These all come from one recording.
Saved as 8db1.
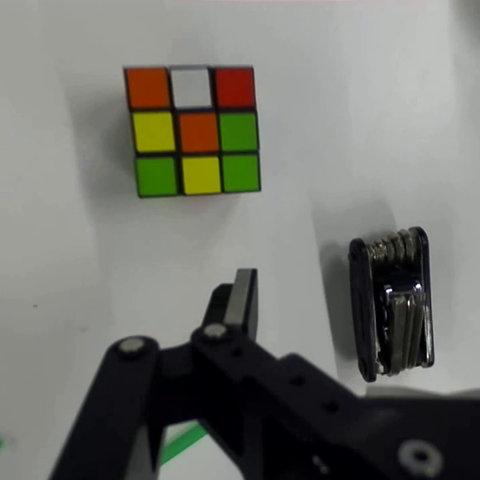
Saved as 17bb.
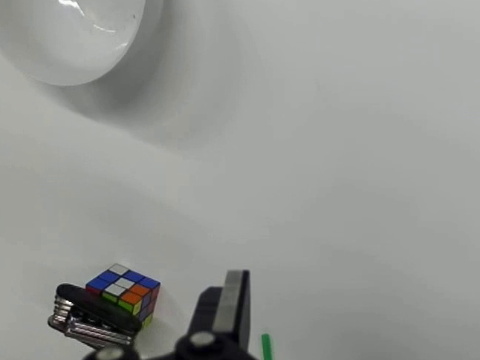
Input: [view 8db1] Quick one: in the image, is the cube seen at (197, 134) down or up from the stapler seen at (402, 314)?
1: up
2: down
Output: 1
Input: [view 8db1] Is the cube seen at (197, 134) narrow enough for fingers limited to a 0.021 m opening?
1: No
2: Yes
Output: 1
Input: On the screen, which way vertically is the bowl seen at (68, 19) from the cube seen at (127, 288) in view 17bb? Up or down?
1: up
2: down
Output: 1
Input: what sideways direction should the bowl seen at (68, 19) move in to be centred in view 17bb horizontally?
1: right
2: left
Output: 1
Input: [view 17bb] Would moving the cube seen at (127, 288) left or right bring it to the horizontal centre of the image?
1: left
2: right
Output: 2
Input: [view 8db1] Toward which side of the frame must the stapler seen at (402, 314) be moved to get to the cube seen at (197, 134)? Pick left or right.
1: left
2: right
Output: 1
